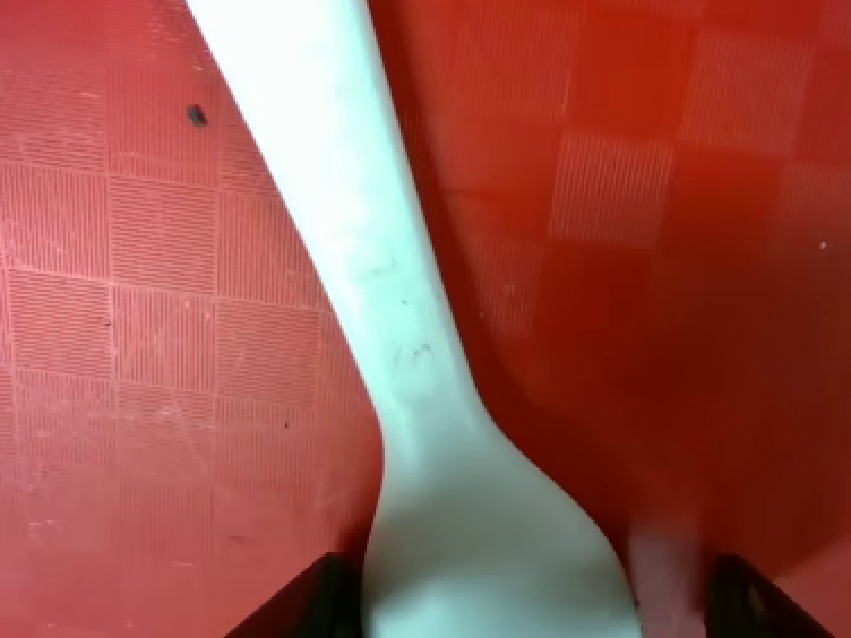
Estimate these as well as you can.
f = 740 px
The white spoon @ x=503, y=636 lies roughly 0.7 centimetres from the fingertips.
